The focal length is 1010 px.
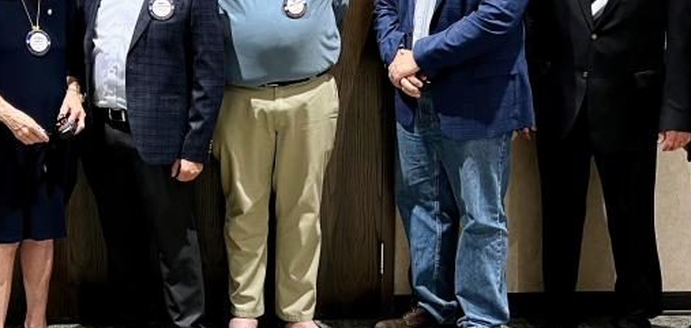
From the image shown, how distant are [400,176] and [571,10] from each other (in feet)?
2.66

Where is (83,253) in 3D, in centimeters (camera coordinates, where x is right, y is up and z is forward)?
(-97, -34, 368)

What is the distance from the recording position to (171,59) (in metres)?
3.00

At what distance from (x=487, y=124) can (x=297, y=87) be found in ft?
2.04

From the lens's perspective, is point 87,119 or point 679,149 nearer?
point 87,119

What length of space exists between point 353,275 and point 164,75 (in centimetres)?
125

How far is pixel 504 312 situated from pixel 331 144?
80cm

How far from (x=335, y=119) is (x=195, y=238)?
0.62m

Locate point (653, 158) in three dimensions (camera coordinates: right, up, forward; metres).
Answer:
(1.02, 0.02, 3.51)

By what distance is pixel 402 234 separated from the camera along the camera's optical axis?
12.6ft

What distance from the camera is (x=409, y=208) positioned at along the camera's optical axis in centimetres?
364

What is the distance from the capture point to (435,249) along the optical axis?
11.9 feet

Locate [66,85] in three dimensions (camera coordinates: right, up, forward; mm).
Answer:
(-848, 239, 2989)

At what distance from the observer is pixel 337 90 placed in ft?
11.8

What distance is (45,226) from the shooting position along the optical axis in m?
2.99

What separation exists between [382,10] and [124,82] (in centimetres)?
95

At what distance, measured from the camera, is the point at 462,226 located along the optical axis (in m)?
3.48

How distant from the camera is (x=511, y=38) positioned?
3.30m

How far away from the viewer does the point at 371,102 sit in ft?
12.3
